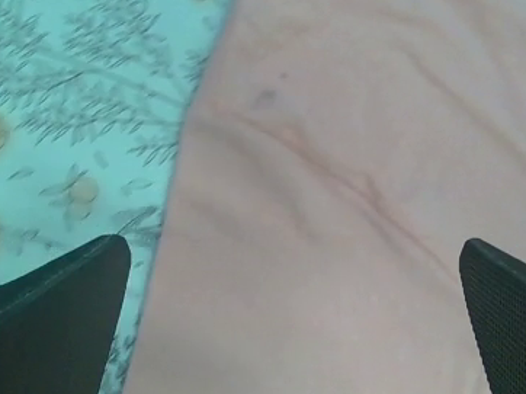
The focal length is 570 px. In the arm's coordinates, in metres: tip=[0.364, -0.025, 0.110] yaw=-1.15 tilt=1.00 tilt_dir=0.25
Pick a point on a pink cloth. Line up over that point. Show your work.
Pink cloth: pixel (499, 35)
Going straight down, the gripper lands at: (235, 247)
Gap right in the picture ≈ 0.126 m
Gap up in the picture ≈ 0.101 m
Picture right, in the arm's axes = (cos(yaw), sin(yaw)) = (cos(-1.15), sin(-1.15)) = (0.408, -0.913)
Picture up, in the arm's axes = (-sin(yaw), cos(yaw)) = (0.913, 0.408)
Move = gap right × picture right + gap up × picture up = 0.126 × (0.408, -0.913) + 0.101 × (0.913, 0.408) = (0.144, -0.074) m
New position = tip + move = (0.364, -0.025) + (0.144, -0.074) = (0.508, -0.099) m
Length of the move = √(0.144² + (-0.074)²) = 0.162 m
Lined up before the move (within 0.02 m)? 0.162 ≥ 0.02, so no
